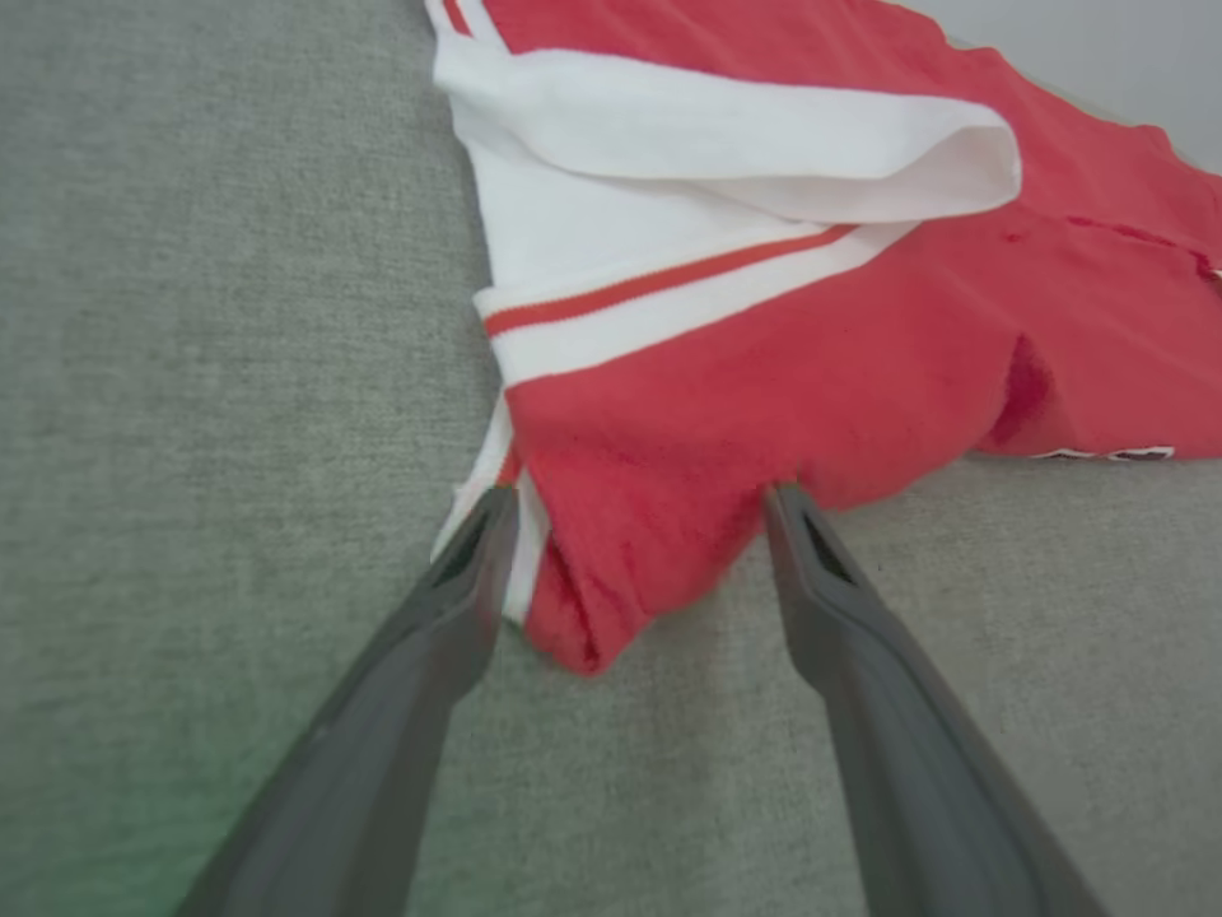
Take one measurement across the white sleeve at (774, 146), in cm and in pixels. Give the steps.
Physical size ≈ 12.5 cm
Edge pixels: (458, 106), (1019, 178)
Apparent size = sqrt((1019 - 458)^2 + (178 - 106)^2) = 566 px
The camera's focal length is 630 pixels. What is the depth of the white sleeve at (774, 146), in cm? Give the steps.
Depth = focal length * physical size / apparent size = 630 * 12.5 / 566 = 13.9 cm
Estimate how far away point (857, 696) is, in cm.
6.8
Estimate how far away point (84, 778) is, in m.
0.071
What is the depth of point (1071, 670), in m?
0.148
